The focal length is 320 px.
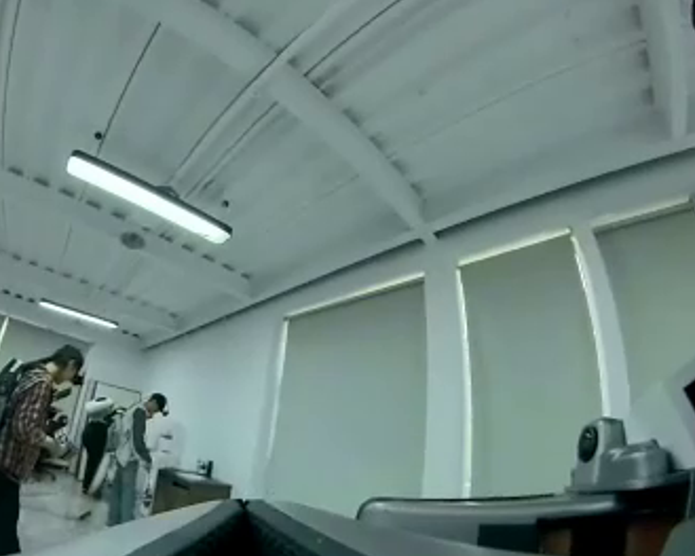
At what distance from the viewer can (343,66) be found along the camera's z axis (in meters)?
1.615

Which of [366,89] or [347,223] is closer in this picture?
[366,89]

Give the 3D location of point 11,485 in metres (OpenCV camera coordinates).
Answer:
(-1.687, 1.037, 0.811)

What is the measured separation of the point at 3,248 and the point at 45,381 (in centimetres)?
307.5

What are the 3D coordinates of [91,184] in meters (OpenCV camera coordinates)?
(-1.959, -0.868, 2.045)

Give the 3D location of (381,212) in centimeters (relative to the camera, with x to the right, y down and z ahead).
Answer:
(26.6, -50.5, 259.7)

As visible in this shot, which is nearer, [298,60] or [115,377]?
[298,60]

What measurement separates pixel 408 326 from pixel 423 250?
612 millimetres

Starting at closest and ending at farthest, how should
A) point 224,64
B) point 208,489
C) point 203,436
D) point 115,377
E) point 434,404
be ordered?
point 224,64
point 434,404
point 208,489
point 203,436
point 115,377

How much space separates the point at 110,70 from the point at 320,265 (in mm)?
2186

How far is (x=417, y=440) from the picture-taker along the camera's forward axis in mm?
2085

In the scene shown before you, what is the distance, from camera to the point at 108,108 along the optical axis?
1.557 metres

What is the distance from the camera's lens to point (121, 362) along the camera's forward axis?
3.856 metres

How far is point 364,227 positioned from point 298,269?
80.4 cm

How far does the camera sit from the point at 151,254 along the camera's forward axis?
2.583 meters

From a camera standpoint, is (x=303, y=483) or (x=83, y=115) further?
(x=303, y=483)

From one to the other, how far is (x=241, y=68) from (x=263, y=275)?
230.1cm

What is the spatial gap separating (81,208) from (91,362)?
2.671 m

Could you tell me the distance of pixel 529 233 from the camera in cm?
224.1

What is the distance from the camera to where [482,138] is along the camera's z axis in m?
2.003

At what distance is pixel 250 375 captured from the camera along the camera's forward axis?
3.166 meters

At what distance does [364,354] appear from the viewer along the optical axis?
8.713ft

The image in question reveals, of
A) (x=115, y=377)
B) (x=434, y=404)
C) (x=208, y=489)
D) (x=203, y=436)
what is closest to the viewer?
(x=434, y=404)
